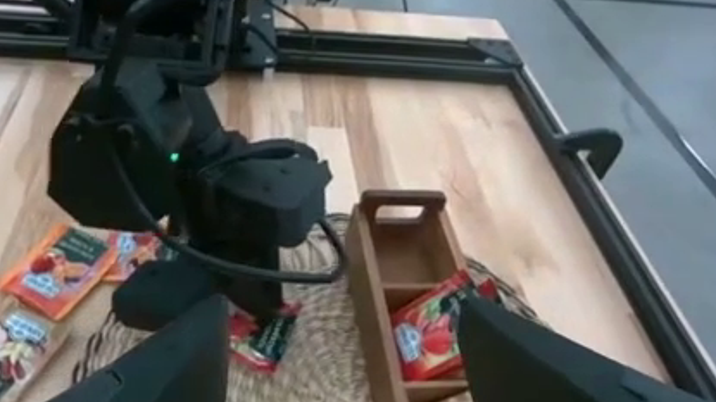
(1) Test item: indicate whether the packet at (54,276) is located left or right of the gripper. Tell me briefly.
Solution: That's left.
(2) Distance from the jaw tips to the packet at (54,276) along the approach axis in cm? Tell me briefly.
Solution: Roughly 30.0 centimeters.
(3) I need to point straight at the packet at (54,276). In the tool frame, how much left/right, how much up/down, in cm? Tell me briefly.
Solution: Move the gripper 19.9 centimeters left and 14.2 centimeters down.
